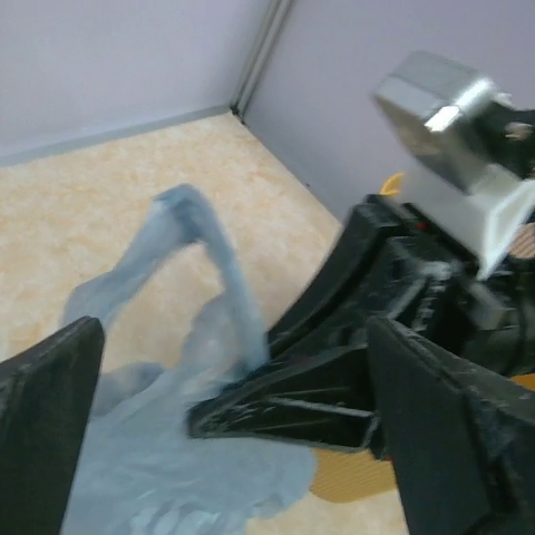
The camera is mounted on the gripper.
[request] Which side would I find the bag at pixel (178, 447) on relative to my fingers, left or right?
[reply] left
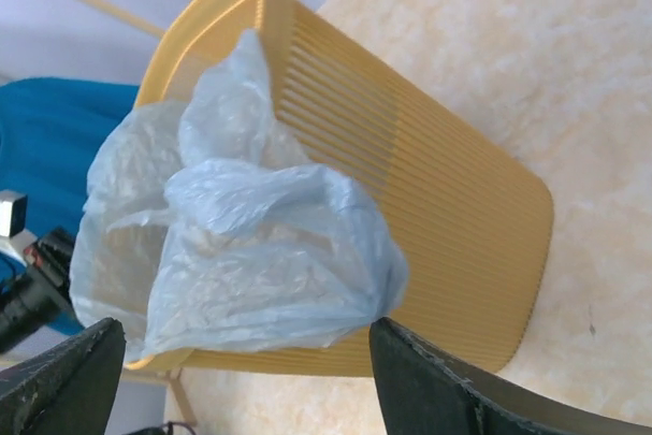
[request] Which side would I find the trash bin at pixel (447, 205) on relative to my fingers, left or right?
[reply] right
